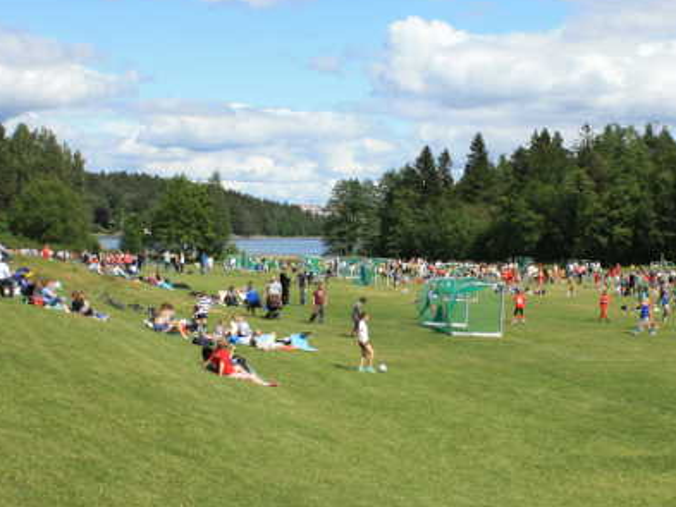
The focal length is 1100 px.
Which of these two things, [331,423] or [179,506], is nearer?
[179,506]

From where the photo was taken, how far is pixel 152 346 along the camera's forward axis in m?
25.9

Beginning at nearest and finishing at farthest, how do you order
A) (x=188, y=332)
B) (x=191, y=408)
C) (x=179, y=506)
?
(x=179, y=506), (x=191, y=408), (x=188, y=332)

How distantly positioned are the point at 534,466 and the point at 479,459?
977mm

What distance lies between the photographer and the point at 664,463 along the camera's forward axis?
19624 millimetres

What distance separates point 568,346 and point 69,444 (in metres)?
27.1

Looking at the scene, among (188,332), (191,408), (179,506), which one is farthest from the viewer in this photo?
(188,332)

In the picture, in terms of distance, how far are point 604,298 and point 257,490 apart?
38455 mm

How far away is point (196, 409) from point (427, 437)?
4.49 m

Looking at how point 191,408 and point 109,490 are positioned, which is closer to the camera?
point 109,490

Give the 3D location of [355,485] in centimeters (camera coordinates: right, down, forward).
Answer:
(27, 342, 1614)

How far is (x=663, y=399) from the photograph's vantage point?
26.8 metres

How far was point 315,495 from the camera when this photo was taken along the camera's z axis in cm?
1505

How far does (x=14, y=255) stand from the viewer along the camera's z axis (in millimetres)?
61449

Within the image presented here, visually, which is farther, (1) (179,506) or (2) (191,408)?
(2) (191,408)

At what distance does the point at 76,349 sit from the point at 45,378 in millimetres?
3370

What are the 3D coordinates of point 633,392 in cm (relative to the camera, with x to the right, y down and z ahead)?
(765, 361, 2793)

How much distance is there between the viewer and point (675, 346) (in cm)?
3913

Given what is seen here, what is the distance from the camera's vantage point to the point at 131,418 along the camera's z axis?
1746 cm

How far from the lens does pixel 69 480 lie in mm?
13309

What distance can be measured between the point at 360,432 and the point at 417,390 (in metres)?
5.84

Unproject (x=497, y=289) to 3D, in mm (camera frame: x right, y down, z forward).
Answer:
(7632, 1743, 51987)

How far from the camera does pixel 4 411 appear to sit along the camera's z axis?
51.9ft
